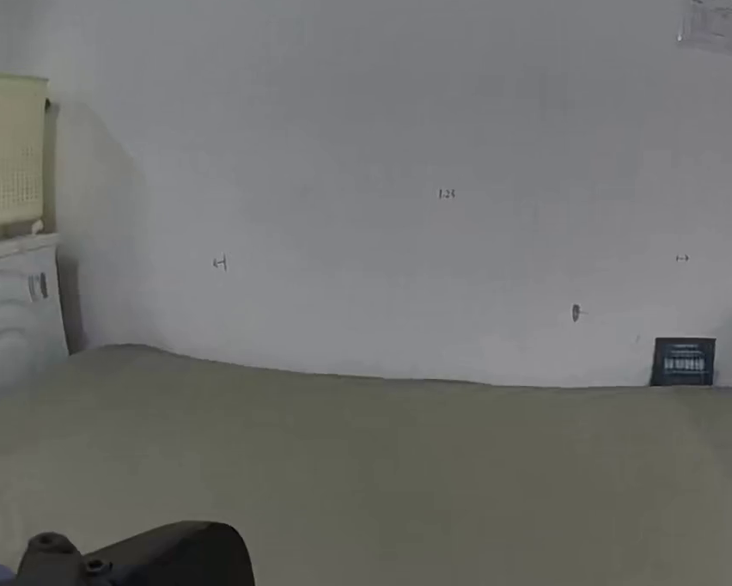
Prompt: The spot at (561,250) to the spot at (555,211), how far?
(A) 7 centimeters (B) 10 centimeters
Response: (B)

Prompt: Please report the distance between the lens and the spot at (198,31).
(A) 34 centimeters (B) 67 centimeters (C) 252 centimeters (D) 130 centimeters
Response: (D)

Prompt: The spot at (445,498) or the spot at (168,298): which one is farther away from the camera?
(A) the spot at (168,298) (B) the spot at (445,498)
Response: (A)

